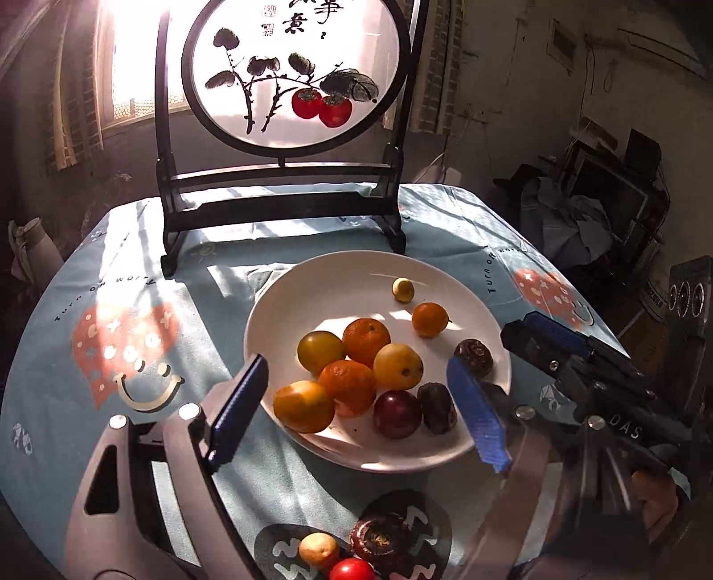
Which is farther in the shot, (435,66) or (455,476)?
(435,66)

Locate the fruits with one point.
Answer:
(356, 357)

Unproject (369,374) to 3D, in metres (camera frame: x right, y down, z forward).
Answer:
(0.010, 0.068, 0.197)

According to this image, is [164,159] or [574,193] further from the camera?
[574,193]

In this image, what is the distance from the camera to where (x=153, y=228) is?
385mm

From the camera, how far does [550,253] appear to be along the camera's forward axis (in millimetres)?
821

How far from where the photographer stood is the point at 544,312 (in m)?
0.32

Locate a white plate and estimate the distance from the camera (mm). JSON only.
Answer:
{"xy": [338, 277], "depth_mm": 321}

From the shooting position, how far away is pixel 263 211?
0.38 metres

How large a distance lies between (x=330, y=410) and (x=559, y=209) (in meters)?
1.15

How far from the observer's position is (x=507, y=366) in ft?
0.75

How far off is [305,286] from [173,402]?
0.614 ft

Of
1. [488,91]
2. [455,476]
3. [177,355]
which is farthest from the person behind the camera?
[488,91]

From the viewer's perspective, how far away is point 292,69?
0.26 meters

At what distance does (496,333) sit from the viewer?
264 millimetres

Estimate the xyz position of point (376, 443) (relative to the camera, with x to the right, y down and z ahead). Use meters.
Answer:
(0.016, 0.127, 0.189)

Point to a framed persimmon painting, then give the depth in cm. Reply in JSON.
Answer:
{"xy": [296, 72], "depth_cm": 26.5}

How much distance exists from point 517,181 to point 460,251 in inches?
33.86

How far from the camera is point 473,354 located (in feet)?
0.79

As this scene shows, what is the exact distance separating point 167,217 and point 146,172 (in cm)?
70.6

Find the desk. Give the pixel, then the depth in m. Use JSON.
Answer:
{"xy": [214, 312], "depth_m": 0.271}
